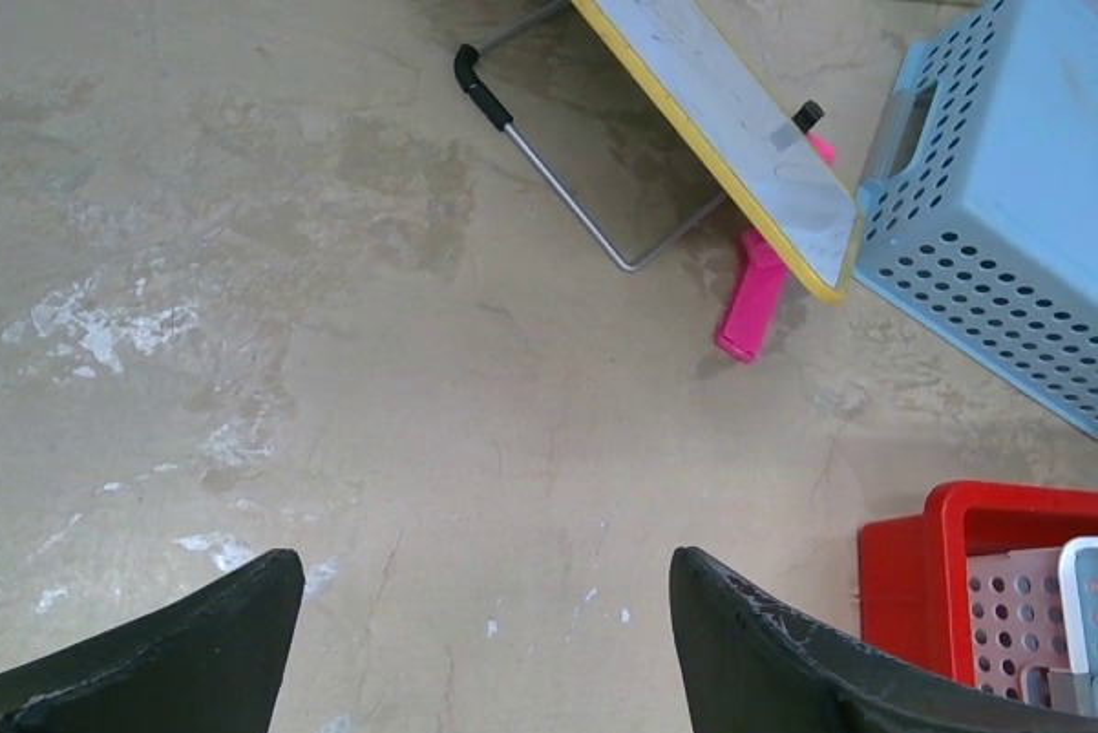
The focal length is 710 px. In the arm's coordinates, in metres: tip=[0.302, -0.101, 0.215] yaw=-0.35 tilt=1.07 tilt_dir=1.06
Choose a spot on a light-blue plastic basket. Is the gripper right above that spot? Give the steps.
Light-blue plastic basket: at (978, 192)
Going straight down, the gripper lands at: (378, 586)
Gap right in the image ≈ 0.301 m
Gap up in the image ≈ 0.211 m
Image right, in the arm's axes = (cos(yaw), sin(yaw)) = (cos(-0.35), sin(-0.35)) = (0.939, -0.343)
Image up, in the arm's axes = (-sin(yaw), cos(yaw)) = (0.343, 0.939)
Move = gap right × image right + gap up × image up = 0.301 × (0.939, -0.343) + 0.211 × (0.343, 0.939) = (0.355, 0.095) m
Goal = tip + move = (0.302, -0.101) + (0.355, 0.095) = (0.657, -0.006) m
Length of the move = √(0.355² + 0.095²) = 0.367 m
Lined up (within 0.02 m)? 0.367 ≥ 0.02, so no
